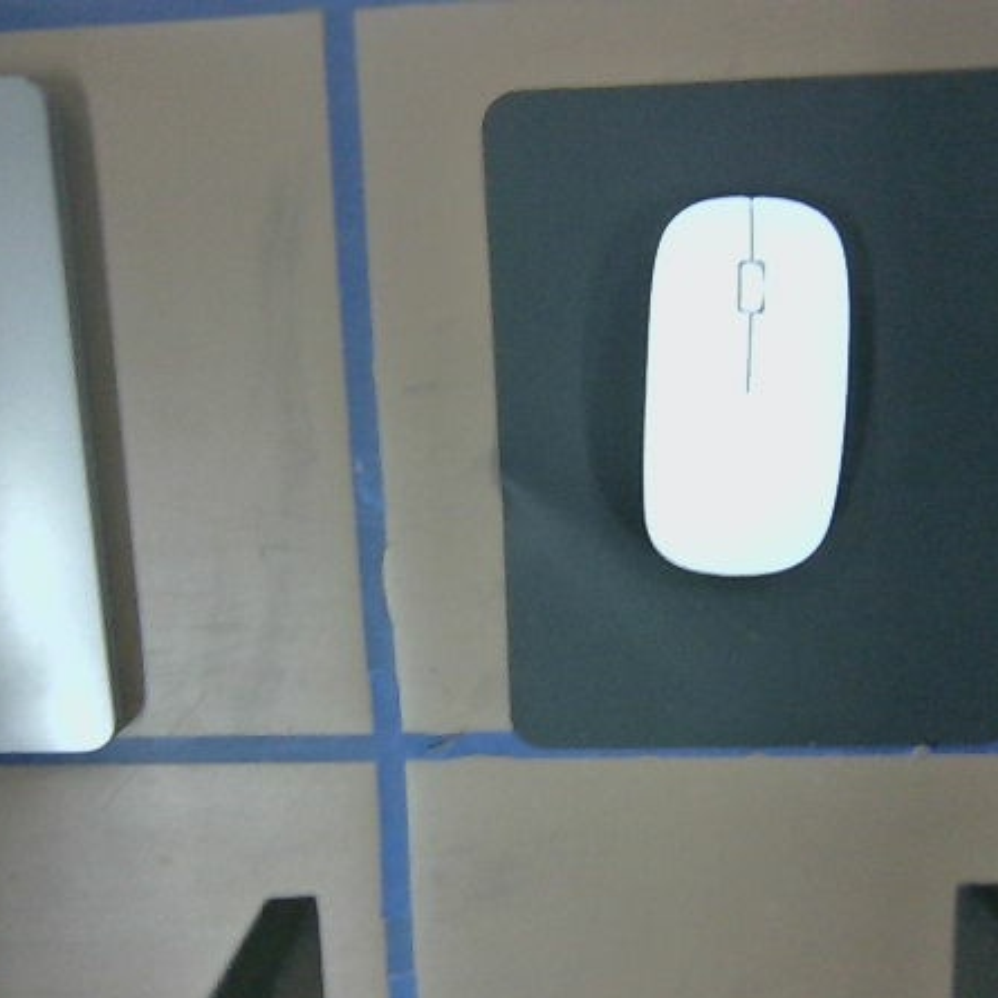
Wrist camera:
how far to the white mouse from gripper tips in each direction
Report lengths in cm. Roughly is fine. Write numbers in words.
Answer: Right four centimetres, up nine centimetres, forward fifteen centimetres.
